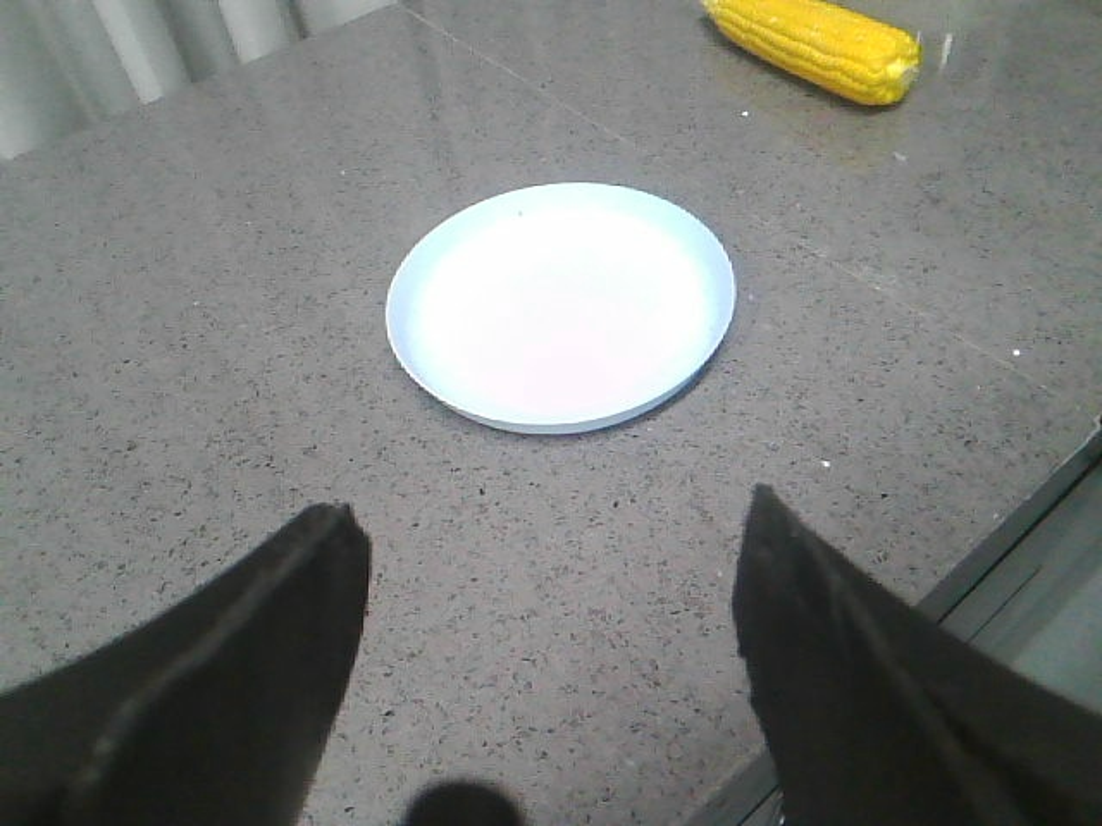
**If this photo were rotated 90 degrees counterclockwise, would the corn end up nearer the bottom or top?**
top

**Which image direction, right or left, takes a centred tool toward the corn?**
right

